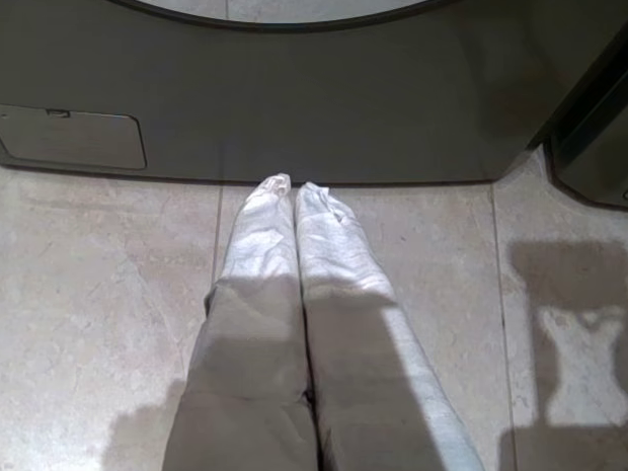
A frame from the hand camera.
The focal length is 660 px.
What's the camera's distance to the spot at (160, 283) in cm? Just the number.
75.2

Could you check if the spot at (380, 241) is closer to the camera than 200 centimetres?
yes

What's the depth of the spot at (166, 343) in this frame in cm? Just the number.
72.5

Distance of the spot at (475, 114) from the lens in cm? Just the number.
69.2

Depth check: which is nearer the camera, the spot at (521, 107) or the spot at (521, 259)?
spot at (521, 107)

